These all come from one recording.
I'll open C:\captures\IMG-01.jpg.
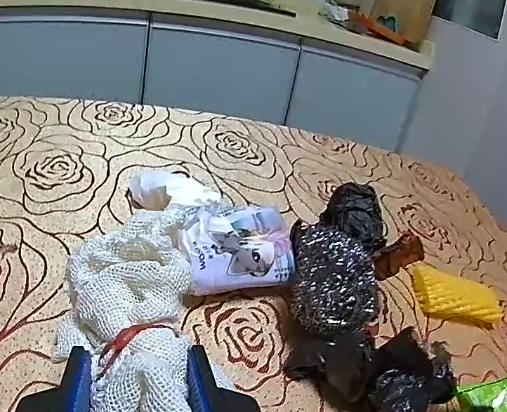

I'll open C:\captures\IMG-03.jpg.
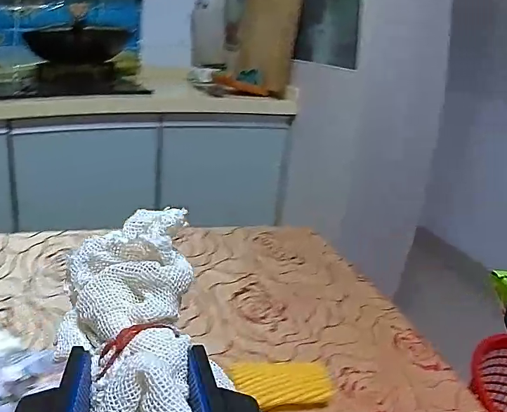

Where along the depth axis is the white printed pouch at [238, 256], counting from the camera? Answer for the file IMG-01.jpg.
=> The depth is 9.8 inches.
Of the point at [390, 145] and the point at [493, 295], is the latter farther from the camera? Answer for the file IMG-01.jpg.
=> no
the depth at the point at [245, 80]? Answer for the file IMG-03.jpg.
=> Roughly 49.7 inches.
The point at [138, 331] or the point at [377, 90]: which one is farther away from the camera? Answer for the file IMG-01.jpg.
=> The point at [377, 90] is the farther one.
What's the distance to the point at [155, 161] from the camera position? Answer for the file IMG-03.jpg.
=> Its depth is about 41.8 inches.
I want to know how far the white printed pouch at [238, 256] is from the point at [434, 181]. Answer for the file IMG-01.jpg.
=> Around 15.5 inches.
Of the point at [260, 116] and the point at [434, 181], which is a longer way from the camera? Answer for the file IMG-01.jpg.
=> Looks like the point at [260, 116].
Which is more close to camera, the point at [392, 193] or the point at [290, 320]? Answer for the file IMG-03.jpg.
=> Closer: the point at [290, 320]
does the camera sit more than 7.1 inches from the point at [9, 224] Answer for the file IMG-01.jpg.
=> yes
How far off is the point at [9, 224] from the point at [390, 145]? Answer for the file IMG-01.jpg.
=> It's about 44.9 inches.
